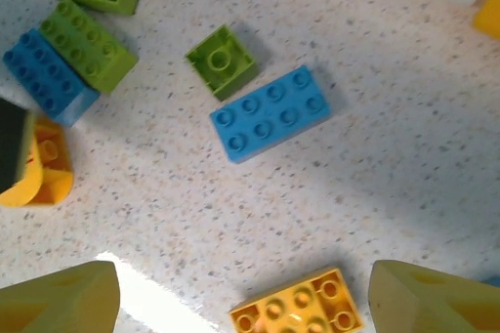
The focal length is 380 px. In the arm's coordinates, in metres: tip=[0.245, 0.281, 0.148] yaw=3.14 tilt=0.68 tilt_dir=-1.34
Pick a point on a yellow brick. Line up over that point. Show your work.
Yellow brick: at (297, 314)
Where the gripper would land: (285, 242)
Offset right in the image ≈ 0.006 m
Offset up in the image ≈ -0.035 m
Image right, in the arm's axes = (cos(yaw), sin(yaw)) = (cos(3.14), sin(3.14)) = (-1.000, 0.002)
Image up, in the arm's axes = (-sin(yaw), cos(yaw)) = (-0.002, -1.000)
Move = offset right × image right + offset up × image up = 0.006 × (-1.000, 0.002) + (-0.035) × (-0.002, -1.000) = (-0.006, 0.035) m
Target = tip + move = (0.245, 0.281) + (-0.006, 0.035) = (0.239, 0.316) m
Length of the move = √((-0.006)² + 0.035²) = 0.036 m
Already lined up (within 0.02 m)? 0.036 ≥ 0.02, so no
